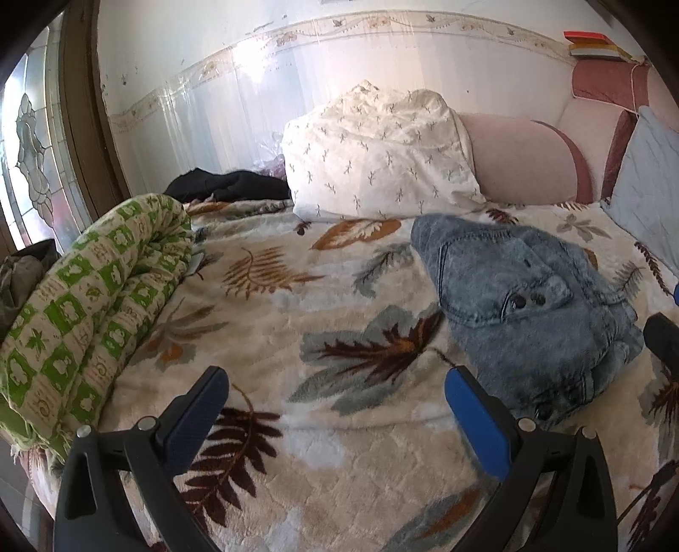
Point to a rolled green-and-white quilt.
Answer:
[85, 306]

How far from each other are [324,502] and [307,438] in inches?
2.06

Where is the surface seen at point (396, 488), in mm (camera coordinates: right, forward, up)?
(39, 129, -126)

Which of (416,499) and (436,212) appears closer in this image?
(416,499)

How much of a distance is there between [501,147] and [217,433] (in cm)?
70.7

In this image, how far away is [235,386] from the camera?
0.216 m

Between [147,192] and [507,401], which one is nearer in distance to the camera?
[507,401]

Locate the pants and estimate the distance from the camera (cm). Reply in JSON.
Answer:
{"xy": [522, 306], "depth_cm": 16.3}

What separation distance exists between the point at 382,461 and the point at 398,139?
49.0cm

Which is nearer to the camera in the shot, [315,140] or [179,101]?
[315,140]

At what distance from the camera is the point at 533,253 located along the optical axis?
19.4cm

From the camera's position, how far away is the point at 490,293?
7.17 inches

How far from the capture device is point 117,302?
256 mm

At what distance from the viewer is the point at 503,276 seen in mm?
189

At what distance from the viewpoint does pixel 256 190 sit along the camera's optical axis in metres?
0.529

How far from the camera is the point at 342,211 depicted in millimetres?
451

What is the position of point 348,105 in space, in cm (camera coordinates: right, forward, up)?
(3.0, 46.4, 40.7)

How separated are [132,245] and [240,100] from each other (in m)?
0.699

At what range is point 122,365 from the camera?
0.227 m
